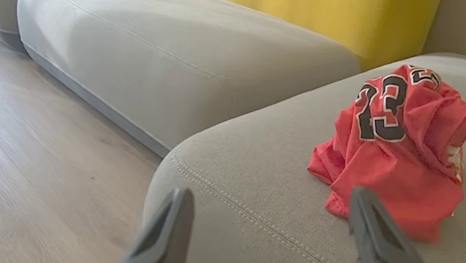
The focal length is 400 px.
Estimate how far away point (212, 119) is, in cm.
85.1
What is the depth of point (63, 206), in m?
0.891
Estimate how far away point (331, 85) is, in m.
0.793
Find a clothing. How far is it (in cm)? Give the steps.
Position in the image: (393, 151)
Edges: (335, 128), (462, 167)
Apparent size = sqrt((462 - 335)^2 + (167 - 128)^2) = 133 px
True size: about 14.6 cm
Distance = focal length * true size / apparent size = 400 * 14.6 / 133 = 43.9 cm
